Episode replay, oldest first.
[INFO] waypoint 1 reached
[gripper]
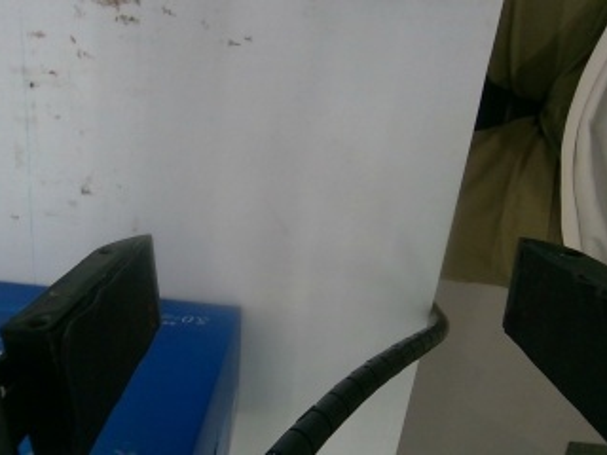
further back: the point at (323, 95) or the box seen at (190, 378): The point at (323, 95)
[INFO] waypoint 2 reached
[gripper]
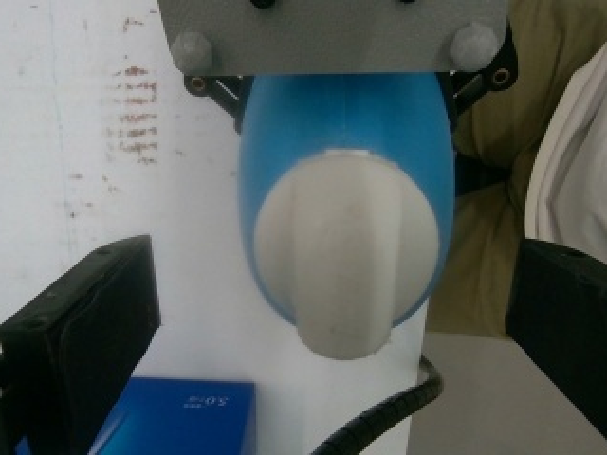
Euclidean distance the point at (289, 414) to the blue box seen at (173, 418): 10 cm
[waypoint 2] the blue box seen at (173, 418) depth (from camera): 31 cm
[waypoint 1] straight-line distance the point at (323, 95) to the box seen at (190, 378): 19 cm
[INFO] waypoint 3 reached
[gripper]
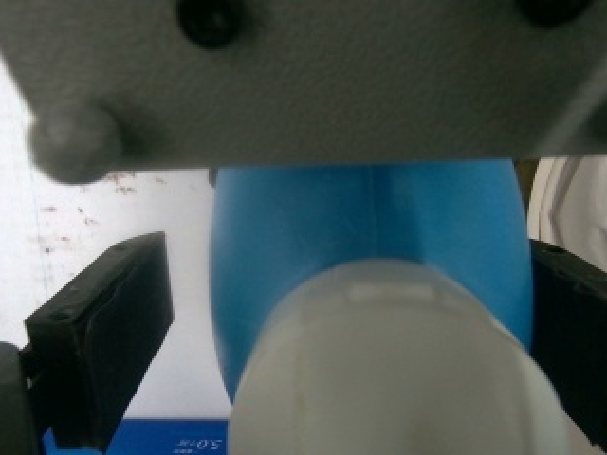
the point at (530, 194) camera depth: 39 cm
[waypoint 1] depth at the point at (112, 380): 8 cm
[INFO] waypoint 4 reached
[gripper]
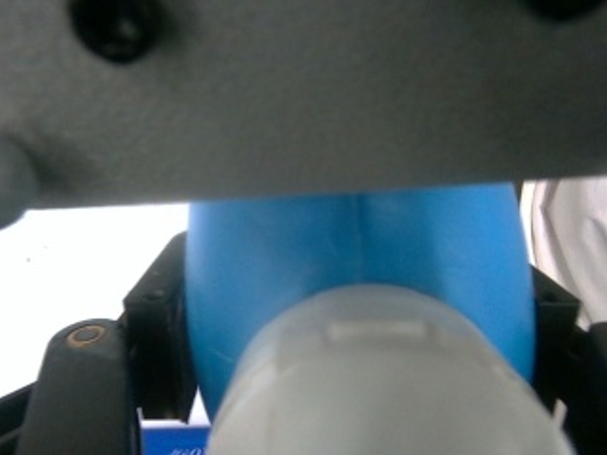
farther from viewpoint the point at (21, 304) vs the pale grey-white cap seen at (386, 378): The point at (21, 304)
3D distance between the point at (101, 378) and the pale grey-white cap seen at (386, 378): 4 cm
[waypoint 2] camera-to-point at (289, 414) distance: 37 cm
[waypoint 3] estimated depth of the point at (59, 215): 30 cm
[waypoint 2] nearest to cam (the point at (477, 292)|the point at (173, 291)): The point at (173, 291)
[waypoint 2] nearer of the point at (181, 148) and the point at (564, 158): The point at (181, 148)
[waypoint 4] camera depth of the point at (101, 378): 6 cm
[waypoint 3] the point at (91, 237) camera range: 30 cm
